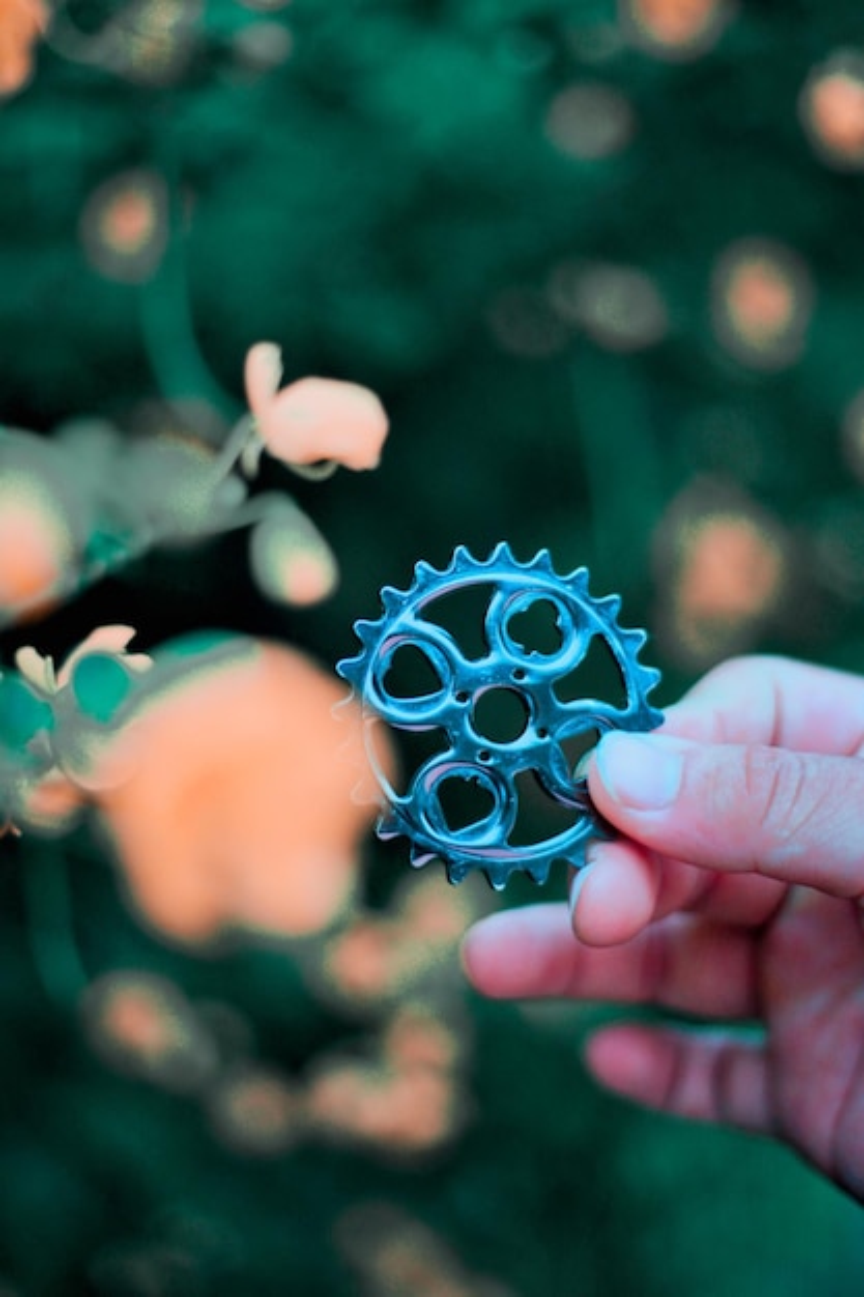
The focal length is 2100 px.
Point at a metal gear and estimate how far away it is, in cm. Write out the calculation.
Position in the image: (481, 680)
Edge pixels: (494, 887), (506, 548)
Size in the image = sqrt((506 - 494)^2 + (887 - 548)^2) = 339 px
Physical size: about 5.4 cm
Distance = focal length * physical size / size in the image = 2100 * 5.4 / 339 = 33.5 cm
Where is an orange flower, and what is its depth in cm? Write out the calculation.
Position in the image: (239, 794)
Edge pixels: (222, 929), (253, 641)
Size in the image = sqrt((253 - 222)^2 + (929 - 641)^2) = 290 px
Physical size: about 5.9 cm
Distance = focal length * physical size / size in the image = 2100 * 5.9 / 290 = 42.7 cm
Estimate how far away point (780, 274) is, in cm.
43.2
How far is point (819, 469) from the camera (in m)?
0.438
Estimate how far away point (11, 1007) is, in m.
0.443
